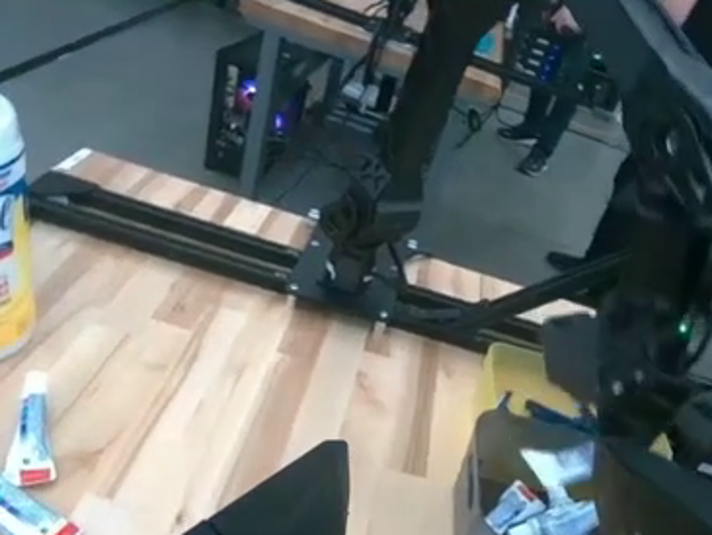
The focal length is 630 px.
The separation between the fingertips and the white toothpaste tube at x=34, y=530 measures 448 mm.
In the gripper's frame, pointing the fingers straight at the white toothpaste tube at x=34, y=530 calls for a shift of 283 mm to the left and 217 mm down.
